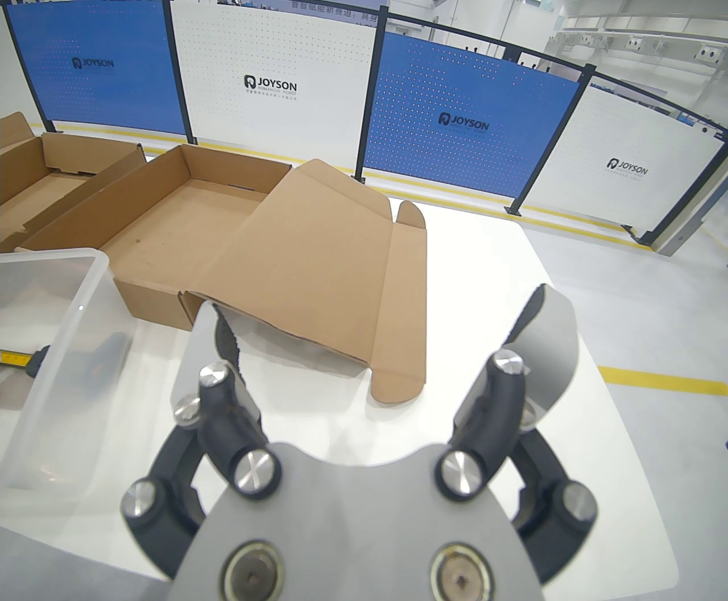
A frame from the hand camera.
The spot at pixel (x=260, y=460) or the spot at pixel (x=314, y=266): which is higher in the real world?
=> spot at pixel (x=260, y=460)
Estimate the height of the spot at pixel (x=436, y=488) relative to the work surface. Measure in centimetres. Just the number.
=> 21.8
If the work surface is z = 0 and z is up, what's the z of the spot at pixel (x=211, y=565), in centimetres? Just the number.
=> 21.3
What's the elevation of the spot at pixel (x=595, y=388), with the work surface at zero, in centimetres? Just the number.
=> 0.0
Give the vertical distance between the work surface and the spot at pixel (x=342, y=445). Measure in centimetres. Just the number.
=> 0.0
